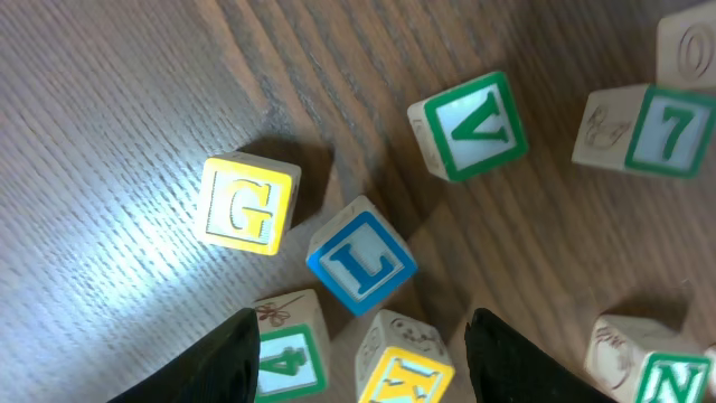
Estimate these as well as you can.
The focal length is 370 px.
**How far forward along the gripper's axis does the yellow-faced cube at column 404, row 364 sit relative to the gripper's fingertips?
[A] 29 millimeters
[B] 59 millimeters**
A

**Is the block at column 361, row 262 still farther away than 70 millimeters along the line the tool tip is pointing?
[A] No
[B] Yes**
A

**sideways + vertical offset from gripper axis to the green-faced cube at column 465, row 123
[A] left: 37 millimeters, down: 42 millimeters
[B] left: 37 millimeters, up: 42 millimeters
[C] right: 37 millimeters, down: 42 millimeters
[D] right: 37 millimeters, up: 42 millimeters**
D

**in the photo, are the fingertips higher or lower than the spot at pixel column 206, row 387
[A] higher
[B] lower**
A

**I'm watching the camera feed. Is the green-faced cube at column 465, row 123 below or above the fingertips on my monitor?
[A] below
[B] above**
B

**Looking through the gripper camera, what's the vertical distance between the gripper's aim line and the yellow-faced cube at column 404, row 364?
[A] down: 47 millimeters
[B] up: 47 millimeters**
A

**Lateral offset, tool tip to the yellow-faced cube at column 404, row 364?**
right: 18 millimeters

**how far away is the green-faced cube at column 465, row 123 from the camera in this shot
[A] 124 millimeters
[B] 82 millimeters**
A

